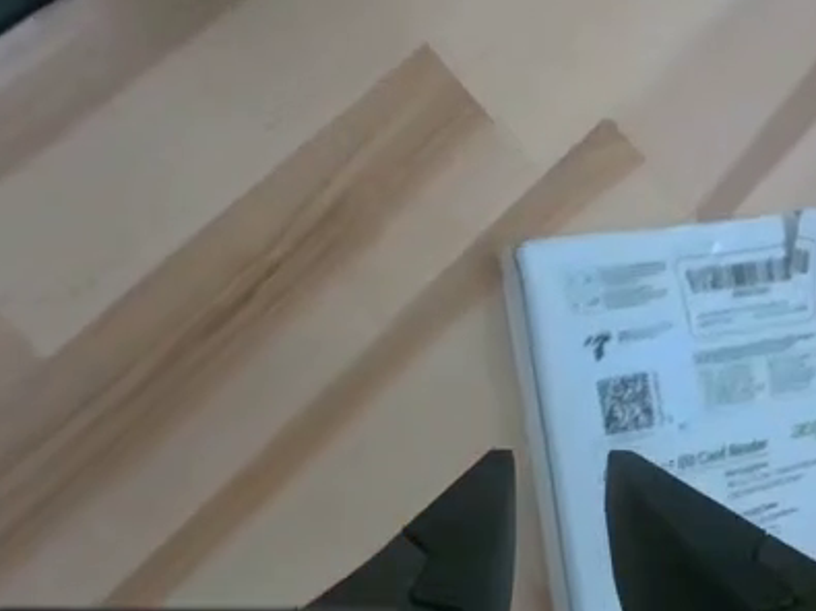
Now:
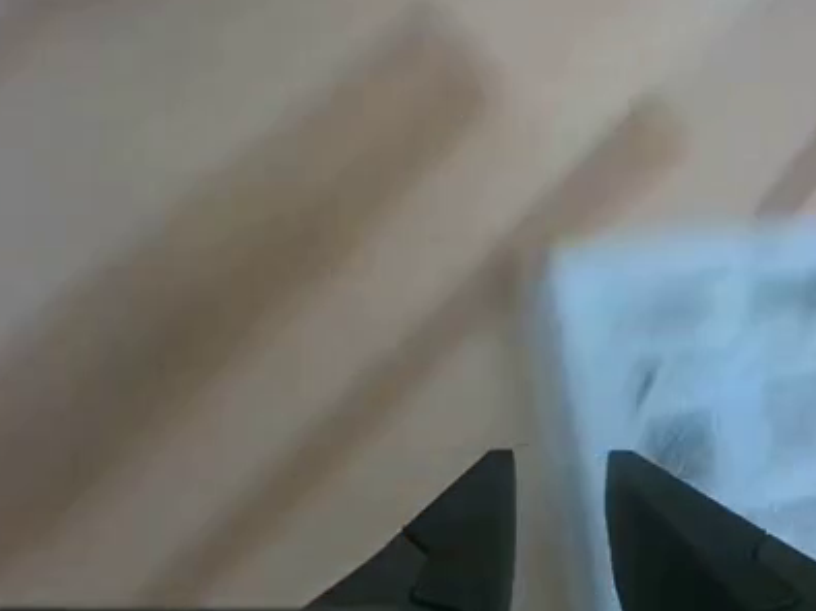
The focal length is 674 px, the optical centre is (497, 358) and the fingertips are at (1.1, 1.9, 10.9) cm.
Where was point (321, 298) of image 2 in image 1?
[335, 286]
